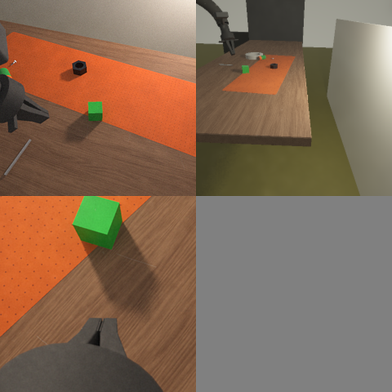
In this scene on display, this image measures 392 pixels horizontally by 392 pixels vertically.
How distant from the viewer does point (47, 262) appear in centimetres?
26.8

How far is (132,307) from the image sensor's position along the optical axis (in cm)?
24.3

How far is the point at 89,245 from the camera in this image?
0.869ft

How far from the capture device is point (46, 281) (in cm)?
26.3

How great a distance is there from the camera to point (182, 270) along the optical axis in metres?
0.244

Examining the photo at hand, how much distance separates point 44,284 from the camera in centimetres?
26.3

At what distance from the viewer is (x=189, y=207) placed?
0.258m

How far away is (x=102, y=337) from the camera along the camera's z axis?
0.141 metres
